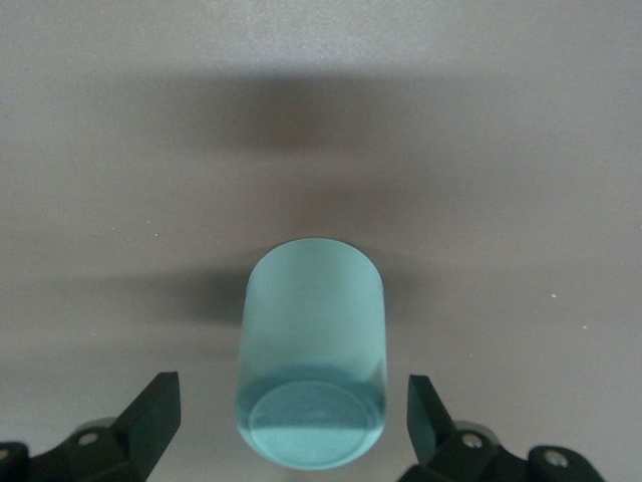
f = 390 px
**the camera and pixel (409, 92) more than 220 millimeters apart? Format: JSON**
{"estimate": false}

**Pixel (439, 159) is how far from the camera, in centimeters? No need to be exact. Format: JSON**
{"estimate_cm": 18}

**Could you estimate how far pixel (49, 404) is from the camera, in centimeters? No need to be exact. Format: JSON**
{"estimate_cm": 25}

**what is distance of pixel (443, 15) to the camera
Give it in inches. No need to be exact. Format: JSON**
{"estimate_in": 6}

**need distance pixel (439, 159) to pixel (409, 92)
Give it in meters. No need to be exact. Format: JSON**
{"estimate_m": 0.03}

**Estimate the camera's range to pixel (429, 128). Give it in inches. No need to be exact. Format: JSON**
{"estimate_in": 7}

